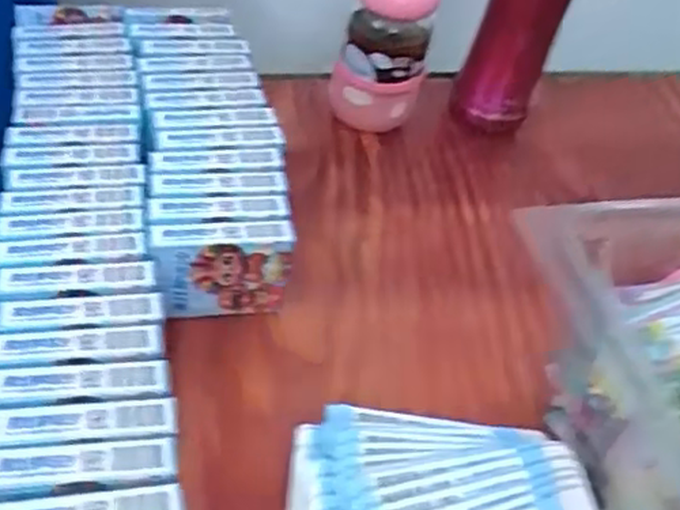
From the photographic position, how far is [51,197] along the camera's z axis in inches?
19.08

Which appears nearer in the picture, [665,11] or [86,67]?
[86,67]

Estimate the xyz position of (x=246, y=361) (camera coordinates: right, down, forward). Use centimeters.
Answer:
(-6.1, 6.9, 49.9)

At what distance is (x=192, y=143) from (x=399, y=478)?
0.271m

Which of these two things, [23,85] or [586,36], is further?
[586,36]

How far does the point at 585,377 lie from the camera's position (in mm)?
450

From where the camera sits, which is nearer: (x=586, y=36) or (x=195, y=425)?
(x=195, y=425)

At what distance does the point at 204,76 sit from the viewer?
60.7cm

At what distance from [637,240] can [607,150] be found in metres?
0.289

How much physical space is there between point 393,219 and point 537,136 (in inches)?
7.64

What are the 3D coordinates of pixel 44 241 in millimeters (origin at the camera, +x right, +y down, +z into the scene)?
(-181, -9, 453)

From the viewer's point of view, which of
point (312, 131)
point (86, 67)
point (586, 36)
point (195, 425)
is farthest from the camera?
point (586, 36)

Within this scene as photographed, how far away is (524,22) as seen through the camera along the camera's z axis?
0.644 metres

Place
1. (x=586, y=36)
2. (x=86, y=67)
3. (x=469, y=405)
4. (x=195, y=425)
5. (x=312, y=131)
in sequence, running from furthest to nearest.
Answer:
(x=586, y=36)
(x=312, y=131)
(x=86, y=67)
(x=469, y=405)
(x=195, y=425)

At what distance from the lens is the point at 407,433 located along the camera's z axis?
45.3cm

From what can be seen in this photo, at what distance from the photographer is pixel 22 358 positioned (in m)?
0.390

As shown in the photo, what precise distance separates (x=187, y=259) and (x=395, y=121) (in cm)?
28.5

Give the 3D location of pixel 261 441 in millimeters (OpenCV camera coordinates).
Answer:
(-48, 111, 458)

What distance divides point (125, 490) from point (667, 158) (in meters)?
0.583

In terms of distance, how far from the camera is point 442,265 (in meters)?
0.636

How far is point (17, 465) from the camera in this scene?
347 mm

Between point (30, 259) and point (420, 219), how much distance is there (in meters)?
0.313

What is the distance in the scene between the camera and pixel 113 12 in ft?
2.217
